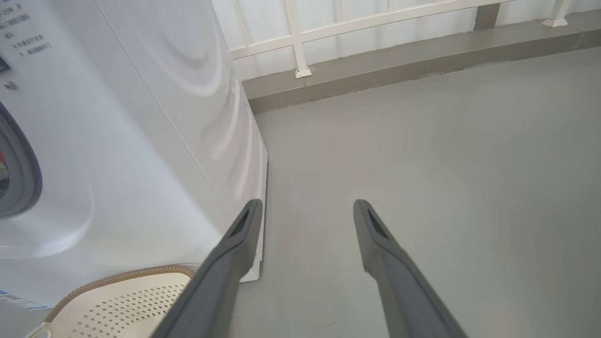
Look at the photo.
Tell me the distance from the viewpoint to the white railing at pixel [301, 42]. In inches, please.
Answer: 36.4 in
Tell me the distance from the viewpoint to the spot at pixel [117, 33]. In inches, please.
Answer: 7.9 in
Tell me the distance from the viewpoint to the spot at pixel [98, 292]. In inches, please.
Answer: 15.3 in
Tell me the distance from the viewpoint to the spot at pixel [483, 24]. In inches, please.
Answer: 38.1 in
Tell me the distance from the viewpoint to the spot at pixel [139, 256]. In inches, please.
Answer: 14.2 in
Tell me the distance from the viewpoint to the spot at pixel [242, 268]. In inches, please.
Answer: 3.1 in
